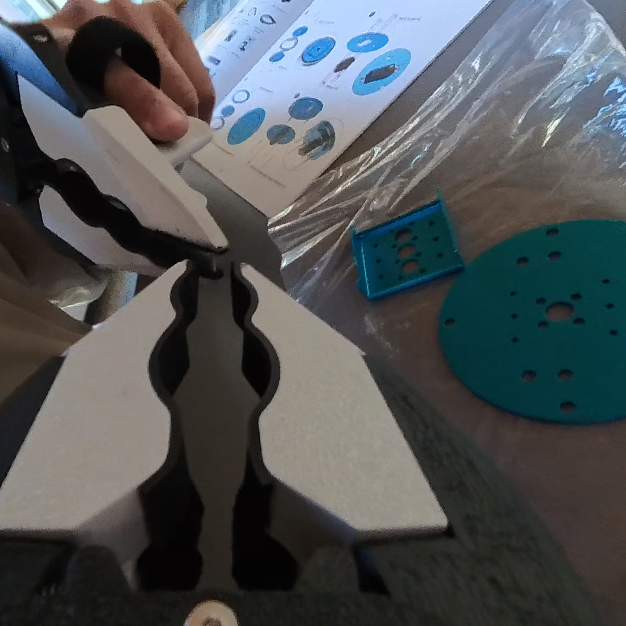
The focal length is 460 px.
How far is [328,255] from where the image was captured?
0.257m

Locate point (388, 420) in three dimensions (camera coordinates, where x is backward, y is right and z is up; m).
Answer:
(-0.085, 0.012, -0.019)

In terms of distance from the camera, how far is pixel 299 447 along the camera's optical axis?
7.6cm

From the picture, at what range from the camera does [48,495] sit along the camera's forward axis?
0.200 ft

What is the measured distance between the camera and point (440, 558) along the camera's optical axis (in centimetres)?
6.5

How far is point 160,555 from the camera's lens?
19.3cm

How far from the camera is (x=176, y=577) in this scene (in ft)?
0.624

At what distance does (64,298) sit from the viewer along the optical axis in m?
0.379

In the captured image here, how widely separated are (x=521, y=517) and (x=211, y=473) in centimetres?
17.5

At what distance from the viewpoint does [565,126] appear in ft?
0.720

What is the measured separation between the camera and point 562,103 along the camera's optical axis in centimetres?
21.9

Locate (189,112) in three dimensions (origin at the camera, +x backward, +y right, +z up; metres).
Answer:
(-0.210, -0.060, 0.095)

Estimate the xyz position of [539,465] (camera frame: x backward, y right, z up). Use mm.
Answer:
(-161, 67, -48)
